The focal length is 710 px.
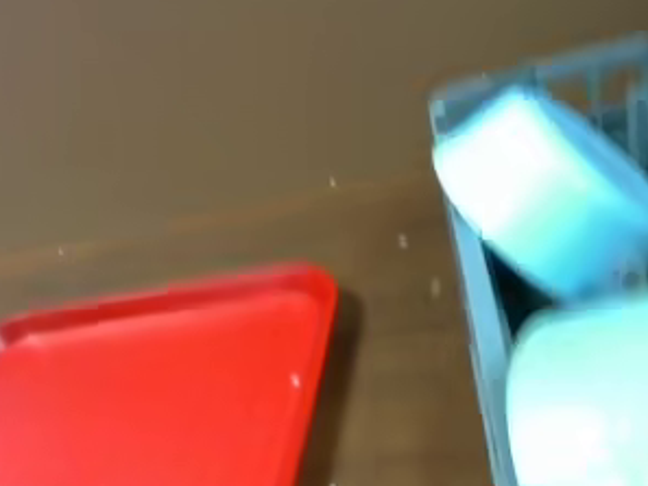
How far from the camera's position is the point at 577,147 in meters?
0.306

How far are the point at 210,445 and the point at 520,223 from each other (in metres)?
0.208

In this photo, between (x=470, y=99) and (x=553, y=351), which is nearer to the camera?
(x=553, y=351)

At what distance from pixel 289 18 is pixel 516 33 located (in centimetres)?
17.7

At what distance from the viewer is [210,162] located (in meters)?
0.641

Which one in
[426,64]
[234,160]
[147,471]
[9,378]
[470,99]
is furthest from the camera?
[234,160]

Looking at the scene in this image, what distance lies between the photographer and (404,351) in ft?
1.327

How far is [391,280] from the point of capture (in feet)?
1.548

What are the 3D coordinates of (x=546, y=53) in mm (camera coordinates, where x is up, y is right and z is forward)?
(148, 175, 551)

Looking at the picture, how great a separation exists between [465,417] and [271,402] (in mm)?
114

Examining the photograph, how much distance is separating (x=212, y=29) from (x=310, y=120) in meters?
0.106

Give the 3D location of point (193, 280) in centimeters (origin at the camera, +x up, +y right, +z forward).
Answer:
(-2.9, -10.0, 55.4)

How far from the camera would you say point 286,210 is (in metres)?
0.616

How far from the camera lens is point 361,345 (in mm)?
421

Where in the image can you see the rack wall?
(485,393)

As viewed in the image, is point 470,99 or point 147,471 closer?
point 147,471

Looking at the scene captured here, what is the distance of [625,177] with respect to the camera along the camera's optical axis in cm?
32.2

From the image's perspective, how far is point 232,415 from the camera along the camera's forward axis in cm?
40.1

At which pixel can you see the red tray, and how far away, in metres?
[94, 436], 0.423 metres
